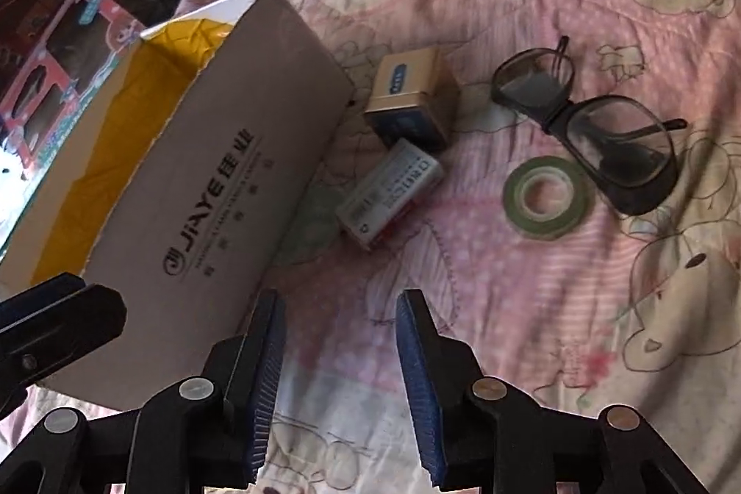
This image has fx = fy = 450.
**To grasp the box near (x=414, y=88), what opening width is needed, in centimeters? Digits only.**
5.7

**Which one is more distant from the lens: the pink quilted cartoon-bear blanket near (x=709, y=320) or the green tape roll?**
green tape roll

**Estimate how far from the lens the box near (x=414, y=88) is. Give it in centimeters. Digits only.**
27.4

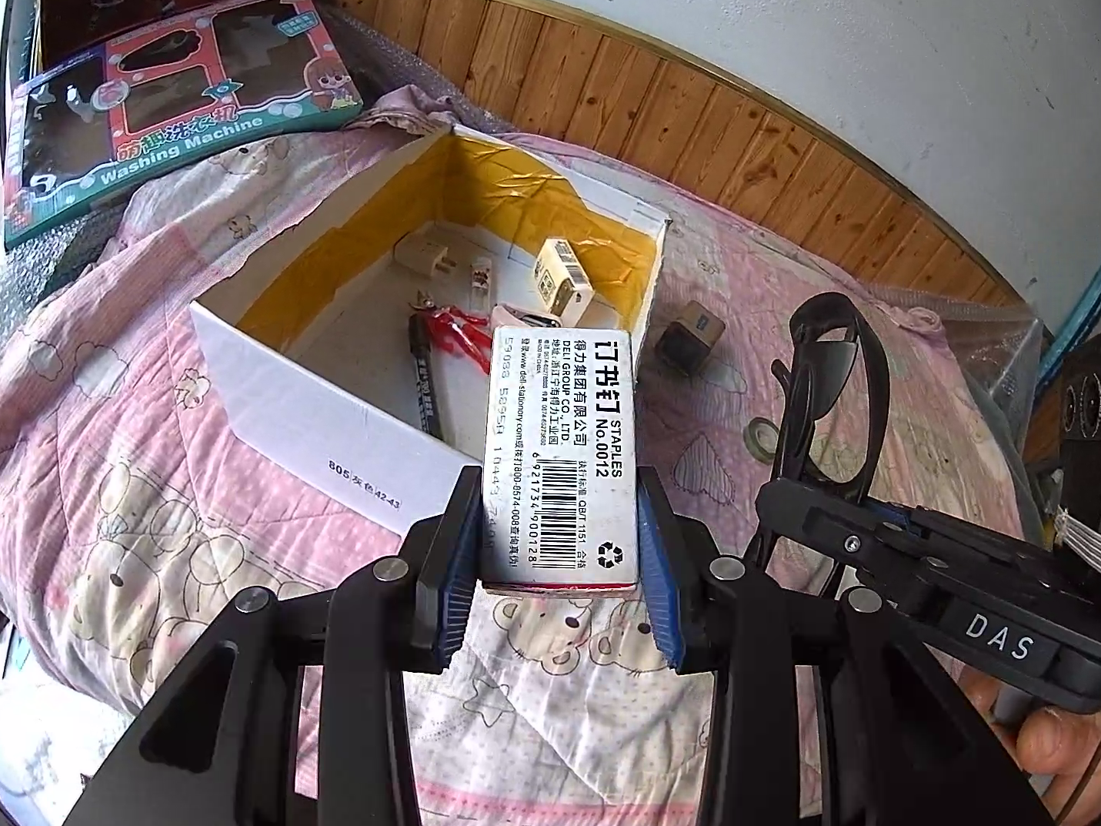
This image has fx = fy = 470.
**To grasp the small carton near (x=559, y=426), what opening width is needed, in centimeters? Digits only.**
3.6

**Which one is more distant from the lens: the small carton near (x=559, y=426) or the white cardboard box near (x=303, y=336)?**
white cardboard box

